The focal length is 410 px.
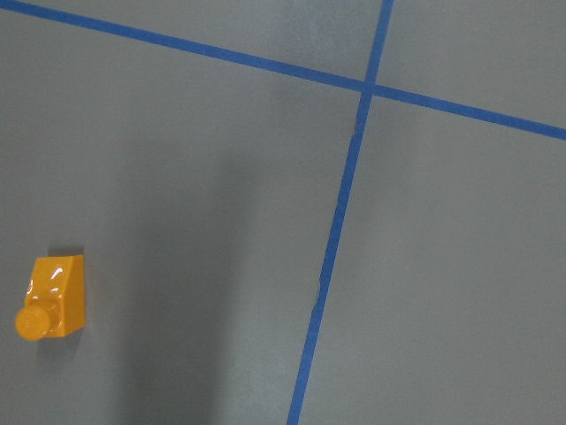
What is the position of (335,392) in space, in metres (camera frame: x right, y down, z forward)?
(0.046, 0.163, 0.367)

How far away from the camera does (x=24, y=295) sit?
1.186ft

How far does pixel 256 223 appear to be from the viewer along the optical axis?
369 millimetres

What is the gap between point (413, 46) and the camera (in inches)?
14.87

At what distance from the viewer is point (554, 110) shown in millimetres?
380

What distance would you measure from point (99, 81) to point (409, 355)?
0.373 metres

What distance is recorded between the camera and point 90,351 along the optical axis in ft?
1.186

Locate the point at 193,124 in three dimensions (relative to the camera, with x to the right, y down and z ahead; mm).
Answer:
(-82, -78, 370)

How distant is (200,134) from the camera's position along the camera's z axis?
36.9 cm

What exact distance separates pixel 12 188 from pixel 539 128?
48.2 cm

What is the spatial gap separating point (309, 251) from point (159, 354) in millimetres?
162

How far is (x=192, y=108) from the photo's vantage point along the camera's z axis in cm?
37.0

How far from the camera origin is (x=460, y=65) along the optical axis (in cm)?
37.9

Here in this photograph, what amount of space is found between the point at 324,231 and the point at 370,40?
18.1cm

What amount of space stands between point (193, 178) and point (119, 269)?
104mm

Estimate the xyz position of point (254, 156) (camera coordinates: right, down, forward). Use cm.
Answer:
(-2.7, -5.0, 37.0)

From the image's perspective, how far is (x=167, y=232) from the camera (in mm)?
366

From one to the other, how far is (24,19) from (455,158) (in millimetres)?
412
